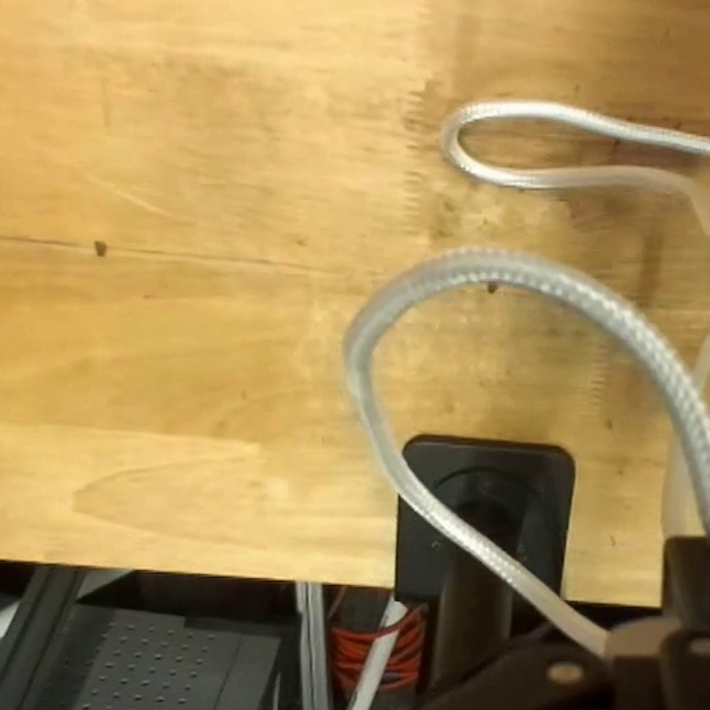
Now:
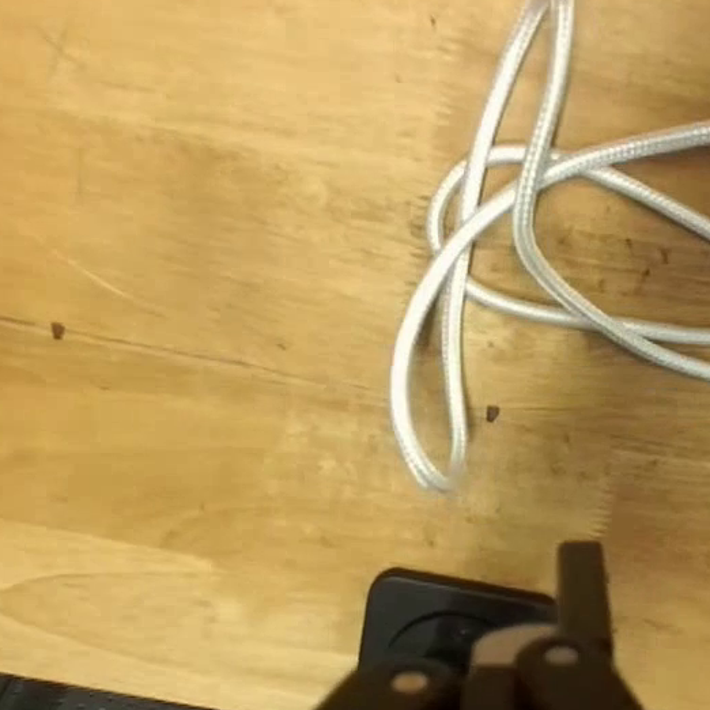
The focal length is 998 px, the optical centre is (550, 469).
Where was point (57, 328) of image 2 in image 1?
[100, 246]
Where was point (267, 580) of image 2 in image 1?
[309, 457]
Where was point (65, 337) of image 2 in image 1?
[108, 254]
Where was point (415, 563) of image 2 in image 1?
[438, 428]
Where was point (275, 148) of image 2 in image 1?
[276, 61]
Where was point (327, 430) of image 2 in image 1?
[347, 315]
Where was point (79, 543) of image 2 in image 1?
[139, 441]
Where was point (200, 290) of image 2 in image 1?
[223, 198]
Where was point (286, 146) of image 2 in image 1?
[286, 57]
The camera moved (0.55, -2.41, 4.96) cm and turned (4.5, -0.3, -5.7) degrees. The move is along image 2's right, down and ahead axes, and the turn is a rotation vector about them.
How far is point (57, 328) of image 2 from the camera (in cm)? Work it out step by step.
Same point in image 1: (100, 246)
Lens distortion: small
Without the rotation = (100, 246) rotated by (-4.5, 0.3, 5.7) degrees = (133, 285)
Shift in x = 133 − 57 = 76 px
Pixels from centre = 133 − 550 = -417 px
Depth = (focal length × move right − pixels from centre × move ahead) / shift = (998 × 0.55 − (-417) × 4.96) / 76 = (548.9 − (-2068.32)) / 76 = 2617.22 / 76 = 34.4 cm
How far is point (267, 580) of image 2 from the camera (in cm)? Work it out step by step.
Same point in image 1: (309, 457)
Lens distortion: small
Without the rotation = (309, 457) rotated by (-4.5, 0.3, 5.7) degrees = (313, 512)
Shift in y = 512 − 580 = -68 px
Pixels from centre = 512 − 469 = 43 px
Depth = (focal length × move down − pixels from centre × move ahead) / shift = (998 × (-2.41) − 43 × 4.96) / (-68) = (-2405.18 − 213.28) / (-68) = -2618.46 / (-68) = 38.5 cm
